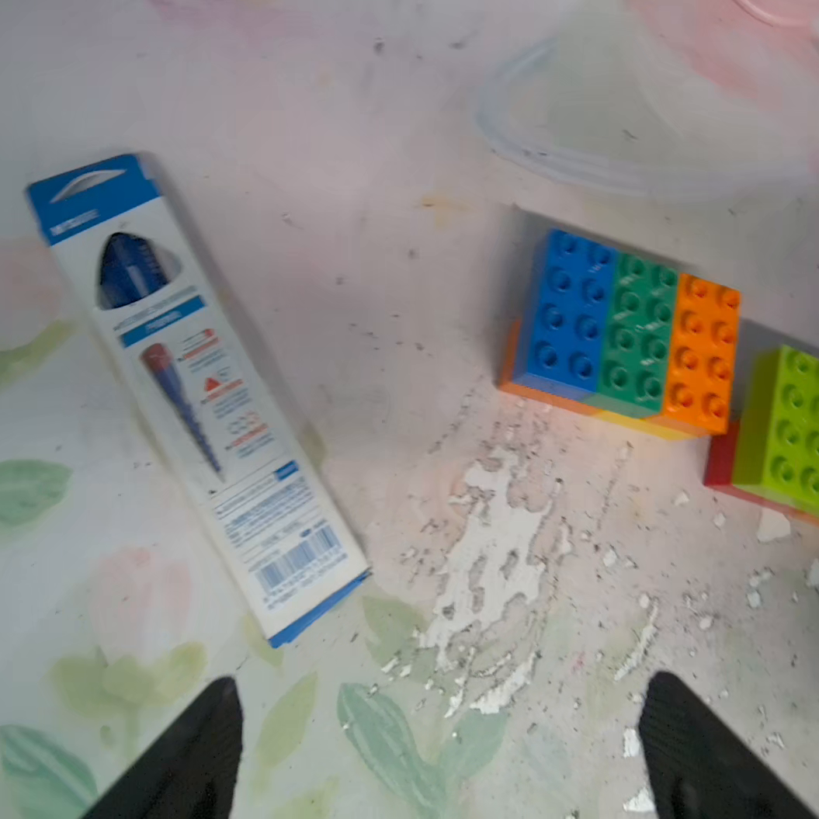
Operator: For the fingers to point straight at the orange brick @ (705,328), how much horizontal and vertical travel is needed? Reply in plain English.
Robot: To point right at the orange brick @ (705,328), I need to shift 122 mm to the right and 0 mm up.
Operator: Please say distance from gripper finger tip until the green brick @ (813,425). Reply in plain English.
Robot: From the fingertips, the distance to the green brick @ (813,425) comes to 231 mm.
Operator: If the end effector travels 230 mm straight along where it's pointed, does it stop short of the orange brick @ (705,328)?
Robot: No
